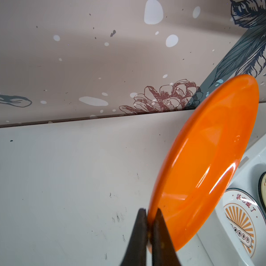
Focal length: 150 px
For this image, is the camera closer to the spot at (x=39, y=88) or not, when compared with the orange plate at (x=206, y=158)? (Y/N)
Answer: N
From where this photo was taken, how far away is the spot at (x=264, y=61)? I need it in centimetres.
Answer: approx. 36.2 centimetres
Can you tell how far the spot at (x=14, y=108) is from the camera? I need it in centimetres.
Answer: approx. 30.5 centimetres
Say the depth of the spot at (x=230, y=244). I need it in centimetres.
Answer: approx. 20.6 centimetres
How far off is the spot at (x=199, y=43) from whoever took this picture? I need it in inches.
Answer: approx. 10.5 inches
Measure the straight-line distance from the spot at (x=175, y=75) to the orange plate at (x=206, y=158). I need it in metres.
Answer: approx. 0.241 metres
